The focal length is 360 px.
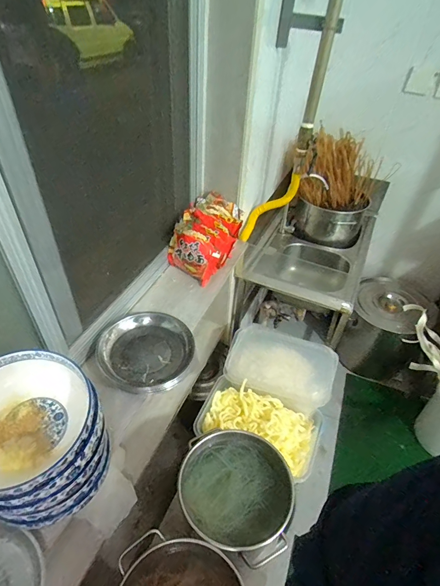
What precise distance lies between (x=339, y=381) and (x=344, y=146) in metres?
1.15

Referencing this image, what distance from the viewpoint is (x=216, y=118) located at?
962 mm

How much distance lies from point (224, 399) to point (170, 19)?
1002 millimetres

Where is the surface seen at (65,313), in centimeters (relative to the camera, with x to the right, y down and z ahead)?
(-30.7, 4.2, 70.5)

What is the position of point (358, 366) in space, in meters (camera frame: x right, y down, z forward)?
(0.704, 0.377, 1.806)

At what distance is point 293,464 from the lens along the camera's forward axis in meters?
0.98

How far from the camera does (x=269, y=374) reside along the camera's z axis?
1173mm

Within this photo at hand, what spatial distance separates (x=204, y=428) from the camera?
1.05 meters

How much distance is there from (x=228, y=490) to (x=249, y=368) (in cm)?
42.2

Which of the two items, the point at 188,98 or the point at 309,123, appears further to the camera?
the point at 309,123

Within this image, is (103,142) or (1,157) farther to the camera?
(103,142)

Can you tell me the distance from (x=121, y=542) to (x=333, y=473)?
0.88m

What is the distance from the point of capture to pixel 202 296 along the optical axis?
962mm

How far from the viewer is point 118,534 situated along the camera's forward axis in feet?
3.72

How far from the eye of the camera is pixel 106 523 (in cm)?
87.8

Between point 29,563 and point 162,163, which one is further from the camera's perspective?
point 162,163

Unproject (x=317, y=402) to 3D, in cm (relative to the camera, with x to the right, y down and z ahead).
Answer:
(30.6, 34.5, 110.6)

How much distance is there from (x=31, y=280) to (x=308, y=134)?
2.755ft

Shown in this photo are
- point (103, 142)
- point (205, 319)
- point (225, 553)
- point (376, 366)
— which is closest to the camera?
point (225, 553)

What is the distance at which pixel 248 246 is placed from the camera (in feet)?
3.90

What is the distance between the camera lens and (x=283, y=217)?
146.8cm

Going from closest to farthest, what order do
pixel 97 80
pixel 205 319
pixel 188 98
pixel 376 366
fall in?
pixel 188 98
pixel 97 80
pixel 205 319
pixel 376 366

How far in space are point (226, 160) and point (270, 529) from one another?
3.107ft
